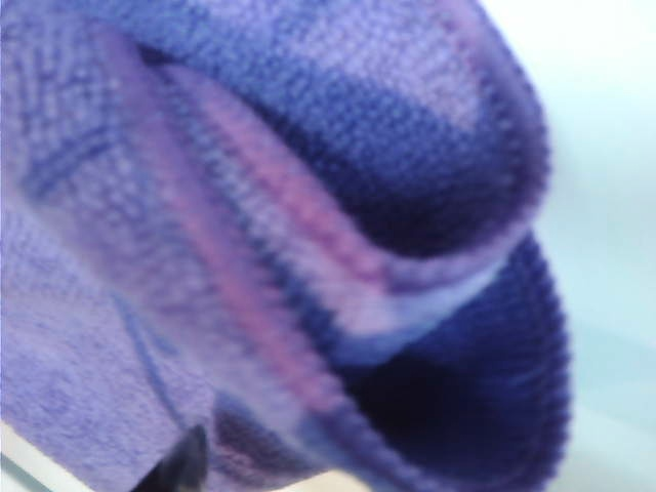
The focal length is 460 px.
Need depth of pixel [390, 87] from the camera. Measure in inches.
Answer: Roughly 2.6 inches.
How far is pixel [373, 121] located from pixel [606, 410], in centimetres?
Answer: Just about 6.0 centimetres.
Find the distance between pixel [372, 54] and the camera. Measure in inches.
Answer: It's roughly 2.6 inches from the lens.
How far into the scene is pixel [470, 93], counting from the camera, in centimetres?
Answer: It's about 6.3 centimetres away.
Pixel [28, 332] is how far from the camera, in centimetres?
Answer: Roughly 11.9 centimetres.
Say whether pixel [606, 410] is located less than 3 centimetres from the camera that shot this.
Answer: No.
